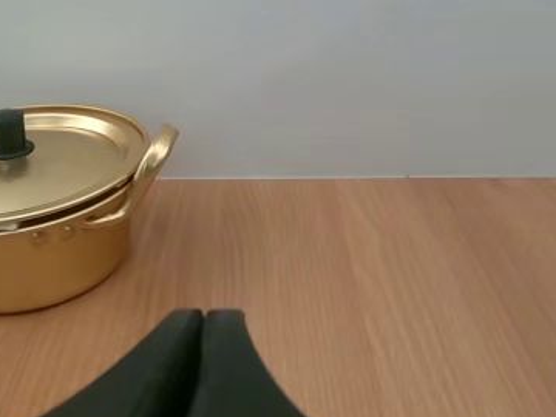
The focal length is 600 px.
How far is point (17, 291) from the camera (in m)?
0.334
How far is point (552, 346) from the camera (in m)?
0.325
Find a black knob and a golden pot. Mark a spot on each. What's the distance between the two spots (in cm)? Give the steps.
Black knob: pixel (6, 136), depth ≈ 35.5 cm
Golden pot: pixel (22, 267), depth ≈ 32.6 cm
Gap across the image ≈ 7.7 cm
Depth gap = 35.5 − 32.6 = 2.9 cm
Distance = √(gap across the image² + depth gap²) = √(7.7² + 2.9²) = 8.2 cm
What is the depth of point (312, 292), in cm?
36.8
